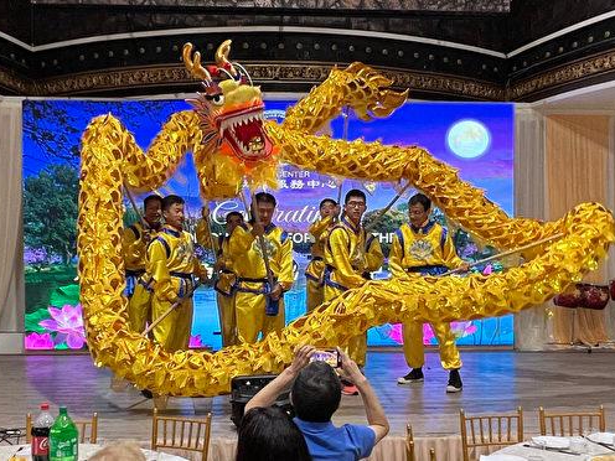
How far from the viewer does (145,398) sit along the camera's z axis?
223 inches

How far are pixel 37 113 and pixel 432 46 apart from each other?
4.29 meters

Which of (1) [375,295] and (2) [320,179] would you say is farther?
(2) [320,179]

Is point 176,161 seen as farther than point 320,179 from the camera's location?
No

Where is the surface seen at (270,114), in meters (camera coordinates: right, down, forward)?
(-0.38, -1.20, 7.84)

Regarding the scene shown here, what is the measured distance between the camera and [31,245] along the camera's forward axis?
7672mm

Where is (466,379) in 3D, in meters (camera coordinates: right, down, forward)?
(1.33, 1.25, 6.36)

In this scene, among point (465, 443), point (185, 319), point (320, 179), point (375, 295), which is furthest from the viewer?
point (320, 179)

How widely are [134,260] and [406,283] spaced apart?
2.21 metres

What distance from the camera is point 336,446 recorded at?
203 cm

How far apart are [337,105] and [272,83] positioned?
2.35 meters

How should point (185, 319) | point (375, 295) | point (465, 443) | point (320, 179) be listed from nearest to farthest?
point (465, 443)
point (375, 295)
point (185, 319)
point (320, 179)

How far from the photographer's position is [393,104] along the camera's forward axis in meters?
6.04

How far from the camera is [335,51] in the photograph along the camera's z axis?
27.0 ft

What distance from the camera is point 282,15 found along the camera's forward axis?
808cm

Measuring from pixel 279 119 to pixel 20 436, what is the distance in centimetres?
435

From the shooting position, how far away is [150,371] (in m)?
4.57

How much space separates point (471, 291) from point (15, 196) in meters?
4.89

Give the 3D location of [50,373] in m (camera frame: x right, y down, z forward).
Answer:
(-2.26, 1.26, 6.66)

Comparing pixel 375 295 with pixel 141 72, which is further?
pixel 141 72

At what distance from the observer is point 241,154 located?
485 centimetres

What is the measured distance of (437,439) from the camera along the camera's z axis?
436 cm

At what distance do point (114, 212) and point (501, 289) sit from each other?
8.51 ft
